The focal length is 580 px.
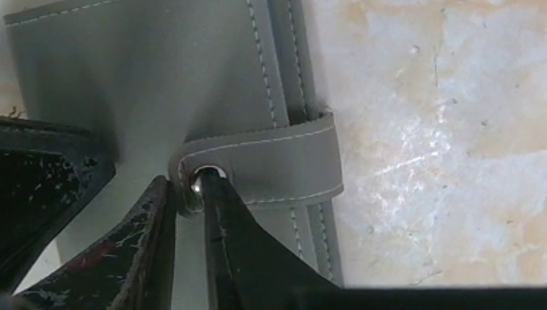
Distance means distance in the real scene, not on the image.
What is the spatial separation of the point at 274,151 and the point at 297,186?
1.1cm

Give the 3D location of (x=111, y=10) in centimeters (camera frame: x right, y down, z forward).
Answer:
(-4.3, -3.8, 14.7)

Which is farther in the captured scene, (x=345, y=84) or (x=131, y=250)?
(x=345, y=84)

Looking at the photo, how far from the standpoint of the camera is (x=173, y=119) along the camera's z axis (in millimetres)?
154

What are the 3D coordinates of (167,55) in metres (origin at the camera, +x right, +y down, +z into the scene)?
(-0.028, -0.026, 0.149)

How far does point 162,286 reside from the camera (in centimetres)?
11.1

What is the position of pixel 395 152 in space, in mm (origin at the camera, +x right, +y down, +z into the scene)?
(34, -1, 170)

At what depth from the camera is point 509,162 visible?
6.69 inches

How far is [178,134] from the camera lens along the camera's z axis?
0.511 feet

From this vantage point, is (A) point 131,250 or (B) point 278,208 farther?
(B) point 278,208

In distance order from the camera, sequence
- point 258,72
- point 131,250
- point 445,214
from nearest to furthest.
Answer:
point 131,250 < point 258,72 < point 445,214

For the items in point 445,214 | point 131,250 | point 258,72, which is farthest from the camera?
point 445,214

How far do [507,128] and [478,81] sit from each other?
0.01 meters

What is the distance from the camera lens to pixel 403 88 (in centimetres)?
16.6

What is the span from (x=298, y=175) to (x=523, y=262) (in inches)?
2.87

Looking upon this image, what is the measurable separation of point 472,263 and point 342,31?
0.251 feet

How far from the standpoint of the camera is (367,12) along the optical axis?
16.1cm

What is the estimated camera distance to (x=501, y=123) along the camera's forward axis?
16.7 centimetres

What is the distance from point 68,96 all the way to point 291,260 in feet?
0.30

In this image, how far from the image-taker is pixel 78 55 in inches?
5.97

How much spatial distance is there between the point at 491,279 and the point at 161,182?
101 mm

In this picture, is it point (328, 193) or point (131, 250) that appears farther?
point (328, 193)

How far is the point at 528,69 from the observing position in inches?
6.46
